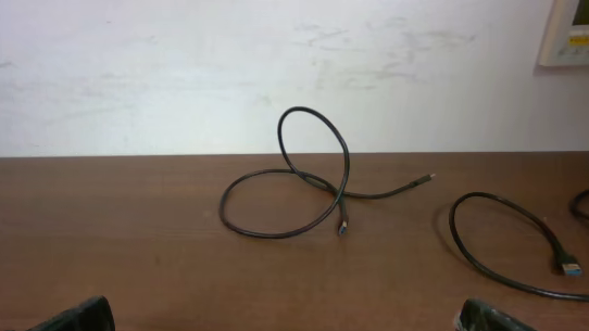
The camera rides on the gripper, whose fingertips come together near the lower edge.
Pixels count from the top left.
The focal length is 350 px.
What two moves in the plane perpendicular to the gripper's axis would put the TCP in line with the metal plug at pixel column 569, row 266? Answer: Right by 271 millimeters, down by 132 millimeters.
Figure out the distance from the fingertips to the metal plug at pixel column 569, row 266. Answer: 366 millimeters.
